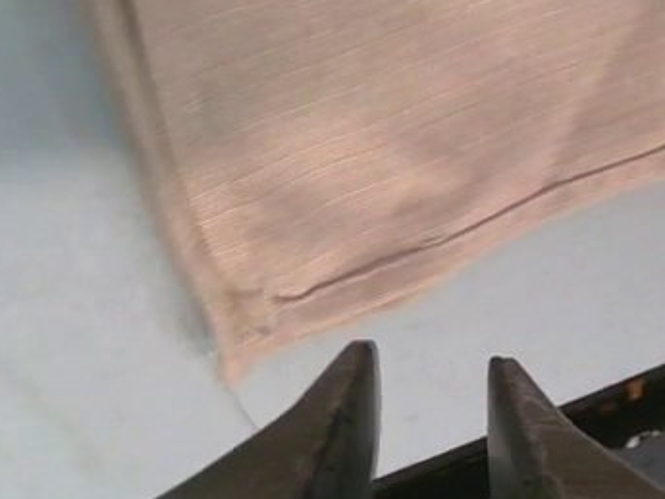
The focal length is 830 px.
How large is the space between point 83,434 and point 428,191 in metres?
0.109

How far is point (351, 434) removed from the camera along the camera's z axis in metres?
0.109

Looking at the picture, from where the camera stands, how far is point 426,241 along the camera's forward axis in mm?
235

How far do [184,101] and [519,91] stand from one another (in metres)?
0.092

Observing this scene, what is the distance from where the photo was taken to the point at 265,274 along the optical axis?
21.8 cm

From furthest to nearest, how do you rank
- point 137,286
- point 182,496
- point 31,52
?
1. point 137,286
2. point 31,52
3. point 182,496

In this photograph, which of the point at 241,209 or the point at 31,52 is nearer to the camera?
the point at 31,52

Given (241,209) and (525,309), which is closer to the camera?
(241,209)

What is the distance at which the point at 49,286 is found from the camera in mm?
197

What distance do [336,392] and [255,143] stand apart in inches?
3.86

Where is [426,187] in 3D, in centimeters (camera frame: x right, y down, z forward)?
(2.7, -1.7, 22.8)

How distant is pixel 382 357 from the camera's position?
0.244 m

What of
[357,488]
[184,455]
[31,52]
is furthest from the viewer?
[184,455]

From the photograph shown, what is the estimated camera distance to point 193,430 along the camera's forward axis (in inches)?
8.90

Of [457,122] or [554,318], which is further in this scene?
[554,318]

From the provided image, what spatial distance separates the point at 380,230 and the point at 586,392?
114 mm

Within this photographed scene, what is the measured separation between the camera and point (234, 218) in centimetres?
20.9

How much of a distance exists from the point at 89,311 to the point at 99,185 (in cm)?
3.1

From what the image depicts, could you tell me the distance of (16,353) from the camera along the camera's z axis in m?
0.199

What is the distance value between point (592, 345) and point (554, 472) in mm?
205

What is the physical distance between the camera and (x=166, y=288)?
0.685 feet

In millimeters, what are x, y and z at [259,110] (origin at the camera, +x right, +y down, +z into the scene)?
(-17, -33, 201)

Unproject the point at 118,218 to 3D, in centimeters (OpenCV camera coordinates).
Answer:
(-4.8, -0.7, 19.8)
